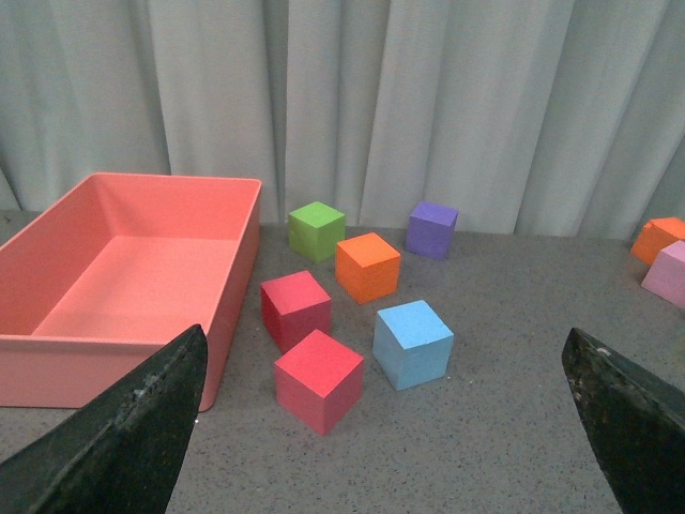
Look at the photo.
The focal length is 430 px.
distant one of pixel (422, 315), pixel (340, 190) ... Pixel (340, 190)
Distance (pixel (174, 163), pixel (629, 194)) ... 0.742 m
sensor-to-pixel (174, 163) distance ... 0.665 m
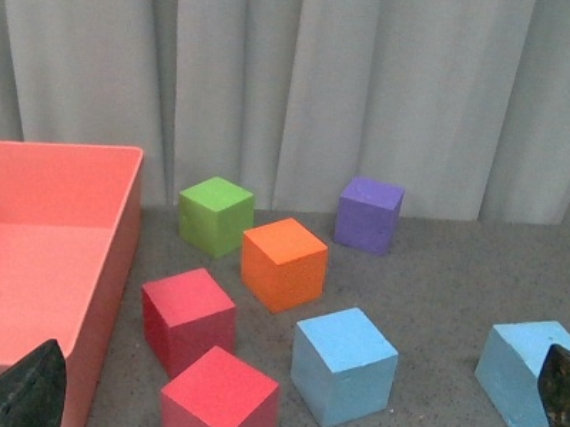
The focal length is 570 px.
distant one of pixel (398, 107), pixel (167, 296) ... Pixel (398, 107)
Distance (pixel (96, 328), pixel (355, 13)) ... 0.409 m
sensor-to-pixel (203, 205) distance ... 0.599 m
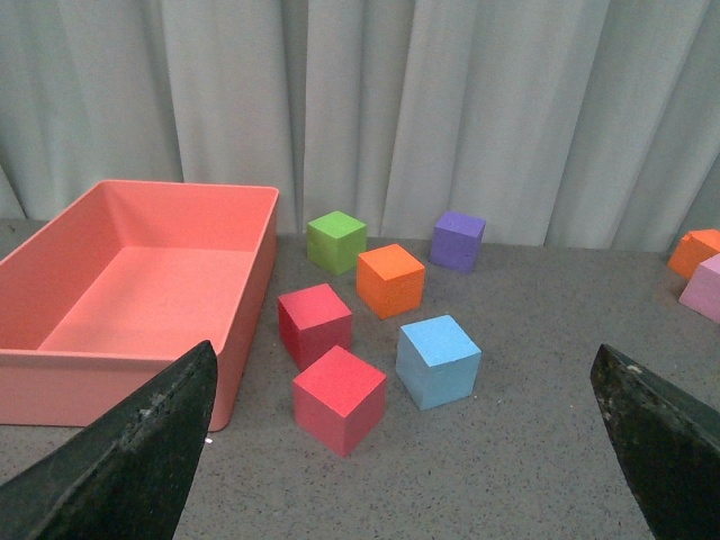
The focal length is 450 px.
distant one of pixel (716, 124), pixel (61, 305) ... Pixel (716, 124)
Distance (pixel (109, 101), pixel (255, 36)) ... 0.219 m
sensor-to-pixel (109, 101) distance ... 0.597 m
